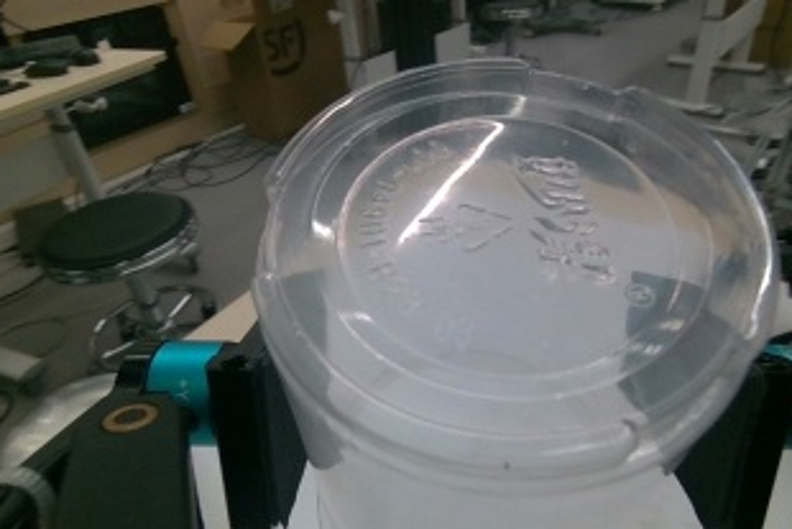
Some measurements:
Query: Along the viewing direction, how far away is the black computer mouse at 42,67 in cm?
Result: Approximately 133.3 centimetres.
